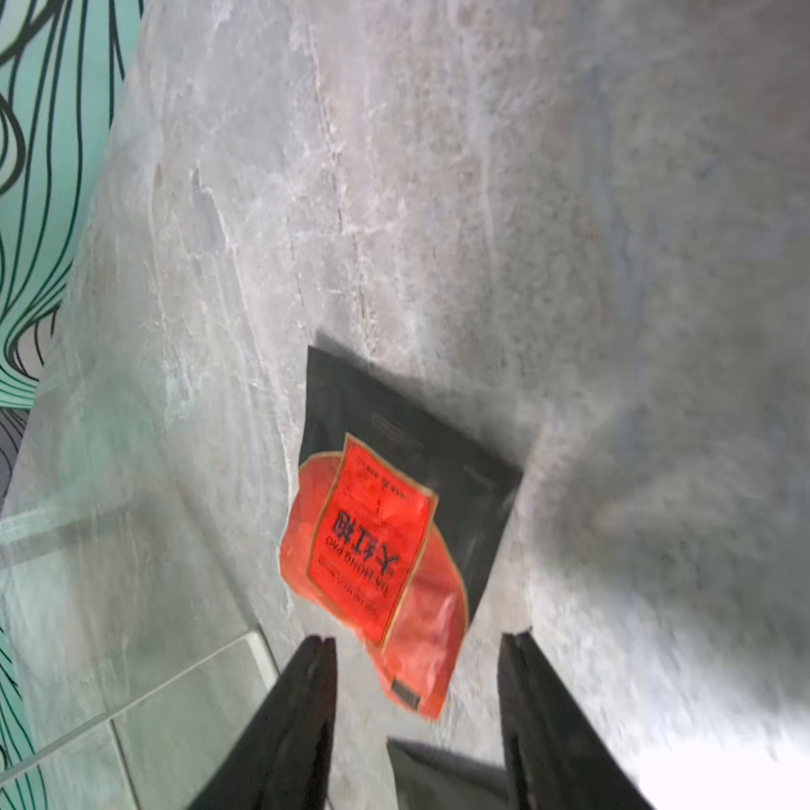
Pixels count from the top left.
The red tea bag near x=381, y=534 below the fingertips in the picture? No.
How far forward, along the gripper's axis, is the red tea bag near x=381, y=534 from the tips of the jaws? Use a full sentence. Measured along the approach axis, the fingertips are short of the red tea bag near x=381, y=534 by 0.038 m.
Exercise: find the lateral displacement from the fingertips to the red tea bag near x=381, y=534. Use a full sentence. I need to move sideways to line up with the red tea bag near x=381, y=534, and the move is 0.009 m to the left.
